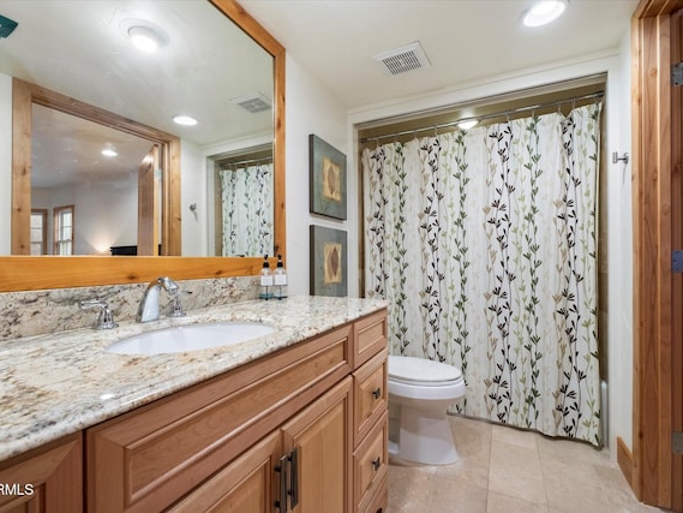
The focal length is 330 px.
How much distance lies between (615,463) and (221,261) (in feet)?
7.23

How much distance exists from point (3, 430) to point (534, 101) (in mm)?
2643

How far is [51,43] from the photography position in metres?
0.84

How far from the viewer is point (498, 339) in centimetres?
209

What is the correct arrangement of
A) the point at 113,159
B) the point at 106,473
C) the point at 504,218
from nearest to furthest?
the point at 106,473, the point at 113,159, the point at 504,218

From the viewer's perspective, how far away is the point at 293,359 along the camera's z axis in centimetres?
81

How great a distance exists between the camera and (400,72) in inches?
78.0

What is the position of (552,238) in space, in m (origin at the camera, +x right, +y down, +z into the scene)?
(1.24, -0.11, 1.97)

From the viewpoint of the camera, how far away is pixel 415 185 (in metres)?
2.33

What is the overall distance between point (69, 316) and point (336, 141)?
1.87 m

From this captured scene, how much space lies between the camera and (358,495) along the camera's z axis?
1146 millimetres

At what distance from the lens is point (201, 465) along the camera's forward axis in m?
0.57

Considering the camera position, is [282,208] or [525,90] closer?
[282,208]

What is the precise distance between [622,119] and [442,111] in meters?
0.95

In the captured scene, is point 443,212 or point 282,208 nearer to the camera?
point 282,208

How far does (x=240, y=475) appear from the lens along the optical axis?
647mm

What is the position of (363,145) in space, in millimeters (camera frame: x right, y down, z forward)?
(166, -865, 2575)

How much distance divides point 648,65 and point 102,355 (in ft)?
7.32

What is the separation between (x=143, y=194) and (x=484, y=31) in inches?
68.2

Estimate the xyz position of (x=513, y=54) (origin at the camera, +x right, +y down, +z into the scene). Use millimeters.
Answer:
(942, -1110, 1838)

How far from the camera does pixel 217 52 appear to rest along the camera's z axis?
1368 millimetres

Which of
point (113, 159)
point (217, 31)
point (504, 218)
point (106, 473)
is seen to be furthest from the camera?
point (504, 218)

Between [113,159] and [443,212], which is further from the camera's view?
[443,212]
